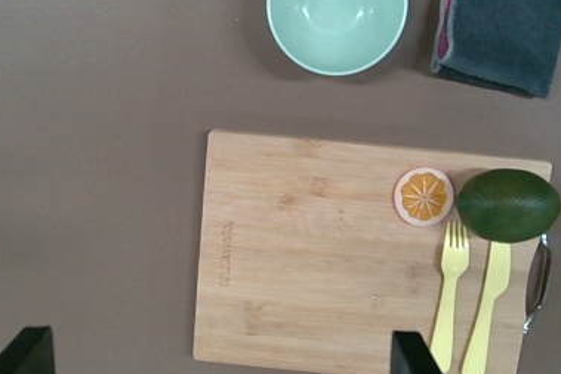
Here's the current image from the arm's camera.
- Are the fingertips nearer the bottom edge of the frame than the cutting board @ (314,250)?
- Yes.
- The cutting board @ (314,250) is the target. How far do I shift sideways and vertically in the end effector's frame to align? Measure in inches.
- In gripper coordinates, pointing the fingers straight at the cutting board @ (314,250) calls for a shift of 2.4 inches to the right and 3.8 inches down.
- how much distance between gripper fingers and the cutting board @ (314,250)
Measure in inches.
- The fingertips are 15.9 inches from the cutting board @ (314,250).
